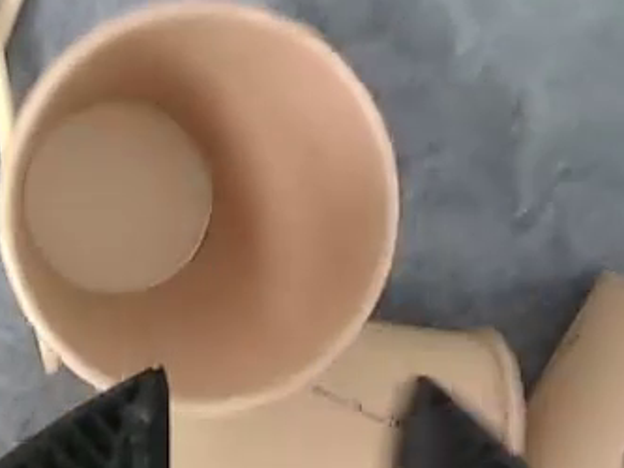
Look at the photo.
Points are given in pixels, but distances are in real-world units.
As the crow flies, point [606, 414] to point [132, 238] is 13.4 centimeters.
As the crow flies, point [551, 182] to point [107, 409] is 17.6 centimeters.
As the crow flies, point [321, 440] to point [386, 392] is 2.1 centimeters.
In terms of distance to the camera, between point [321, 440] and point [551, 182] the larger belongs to point [551, 182].
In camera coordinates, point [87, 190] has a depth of 22.8 centimeters.
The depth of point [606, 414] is 23.3 centimeters.
